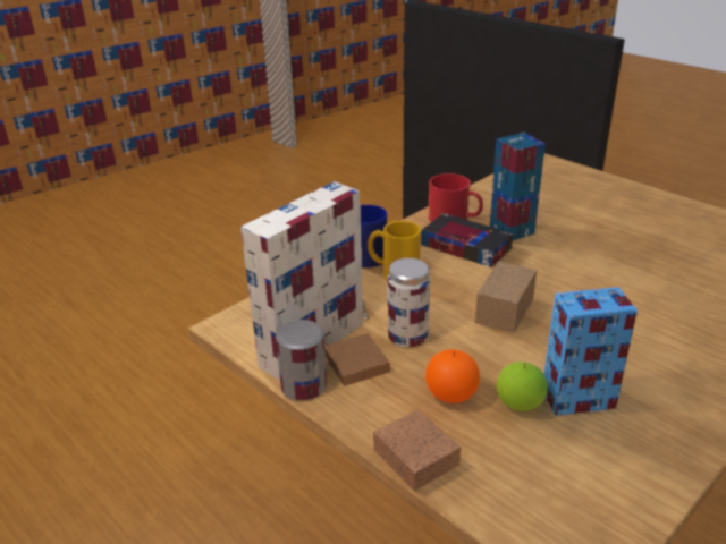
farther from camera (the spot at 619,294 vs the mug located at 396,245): The mug located at 396,245
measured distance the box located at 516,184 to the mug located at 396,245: 30 cm
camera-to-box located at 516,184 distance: 149 cm
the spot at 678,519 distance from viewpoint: 94 cm
